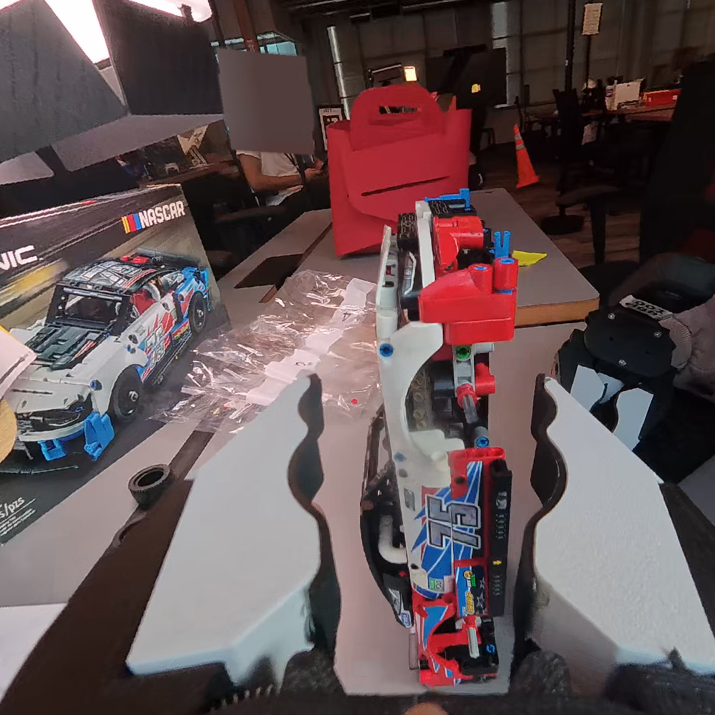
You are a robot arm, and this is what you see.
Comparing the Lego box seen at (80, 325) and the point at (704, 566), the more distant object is the Lego box seen at (80, 325).
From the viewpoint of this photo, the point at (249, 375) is 0.64 m away.
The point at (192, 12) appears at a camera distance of 0.48 m.
